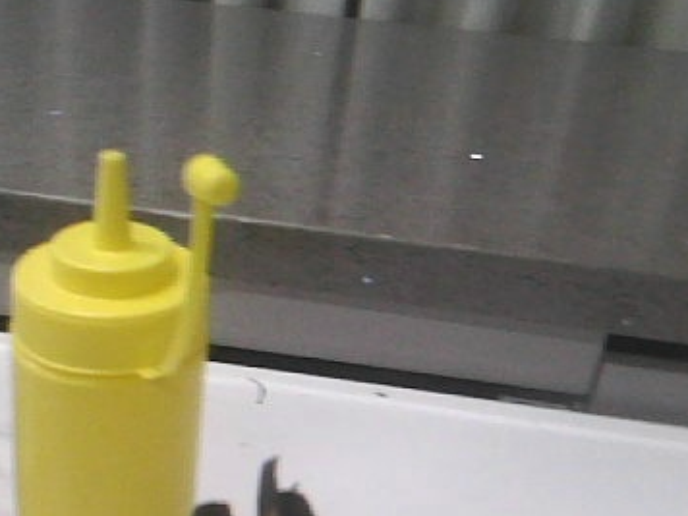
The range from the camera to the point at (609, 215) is 58.9 centimetres.
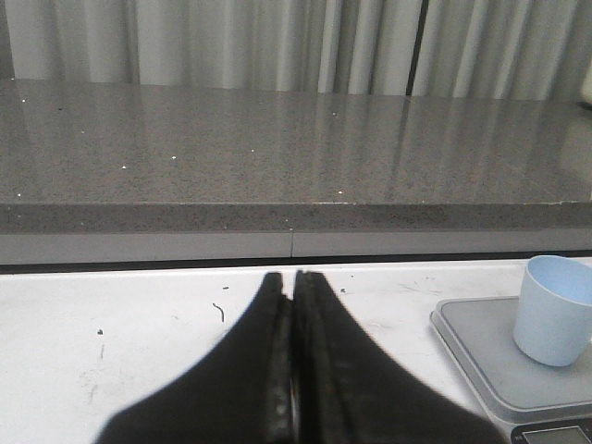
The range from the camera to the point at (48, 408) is 39.4 centimetres.
